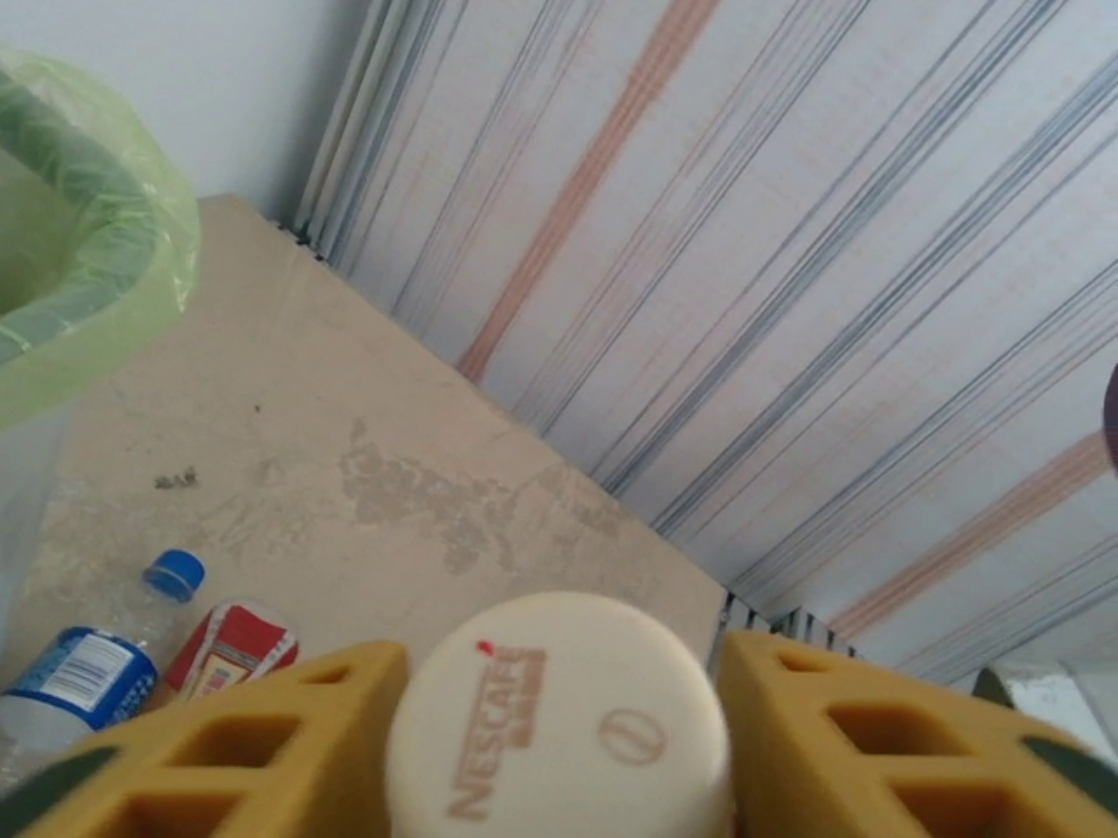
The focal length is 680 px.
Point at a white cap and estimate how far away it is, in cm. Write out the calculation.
Location: (561, 716)
Opposite edges: (395, 715), (722, 715)
Size in pixels = 722 - 395 = 327 px
True size ≈ 3.5 cm
Depth = focal length * true size / size in pixels = 680 * 3.5 / 327 = 7.3 cm
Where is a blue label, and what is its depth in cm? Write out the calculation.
Location: (91, 673)
Opposite edges: (71, 710), (101, 632)
Size in pixels = sqrt((101 - 71)^2 + (710 - 632)^2) = 84 px
True size ≈ 3.8 cm
Depth = focal length * true size / size in pixels = 680 * 3.8 / 84 = 30.8 cm
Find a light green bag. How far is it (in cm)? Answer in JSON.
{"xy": [98, 213], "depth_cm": 20.7}
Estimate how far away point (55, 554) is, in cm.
41.5
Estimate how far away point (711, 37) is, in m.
0.588
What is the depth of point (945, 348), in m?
0.614
